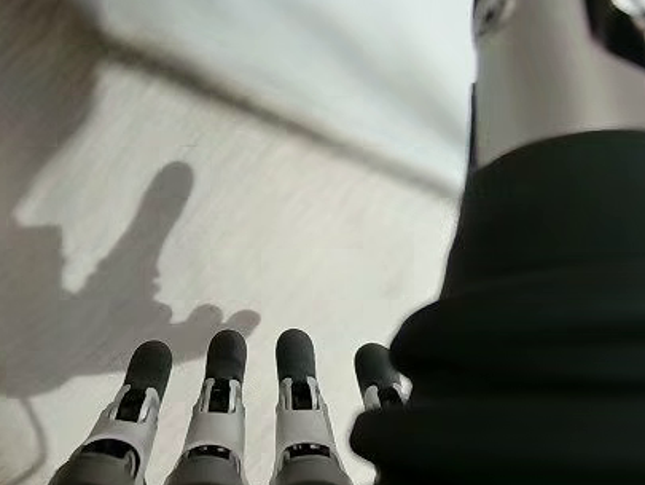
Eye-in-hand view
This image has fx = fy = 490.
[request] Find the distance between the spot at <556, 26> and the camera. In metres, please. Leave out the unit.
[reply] 0.067
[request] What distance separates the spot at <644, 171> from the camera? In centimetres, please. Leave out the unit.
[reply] 5.6
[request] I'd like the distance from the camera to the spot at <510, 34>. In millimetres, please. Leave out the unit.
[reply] 71
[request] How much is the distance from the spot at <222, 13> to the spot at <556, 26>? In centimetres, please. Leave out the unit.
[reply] 18.3
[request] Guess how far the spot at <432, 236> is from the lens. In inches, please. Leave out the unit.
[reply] 8.9
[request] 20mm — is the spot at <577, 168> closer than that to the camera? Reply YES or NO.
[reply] NO
